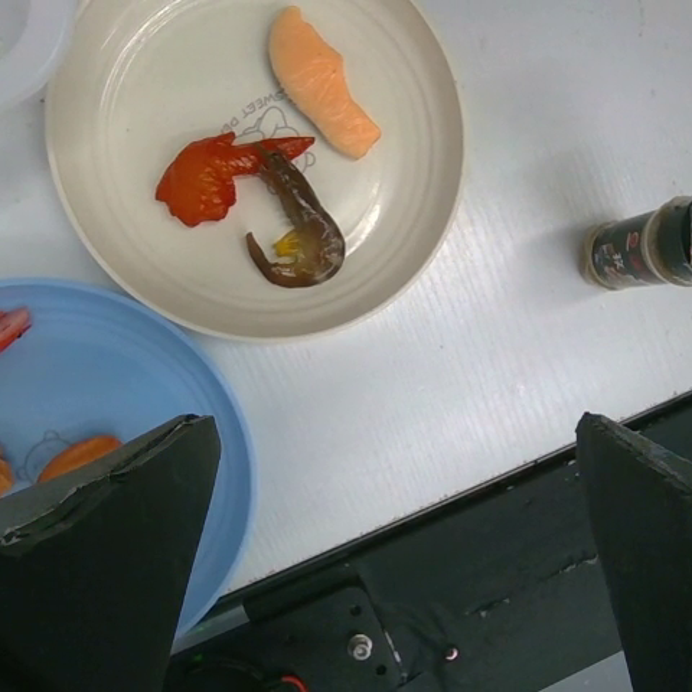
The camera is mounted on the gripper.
Direction in the image for moving the blue plate near (105, 371) to the cream plate near (165, 82)? Answer up or down. Answer: up
For lining up with the cream plate near (165, 82), which lateral direction is correct for the gripper? Answer: left
As the picture shows it, must the blue plate near (105, 371) be moved right or left so that it lines up with the unmoving gripper? Answer: right
Would a 6.7 centimetres advance of the gripper leave its fingertips short of the spot where they're even with the blue plate near (105, 371)? Answer: yes
Say the robot moves its gripper 50 centimetres forward in the direction it's pointing. Would the fingertips end up past where they'd be level with the cream plate near (165, 82)? Answer: yes
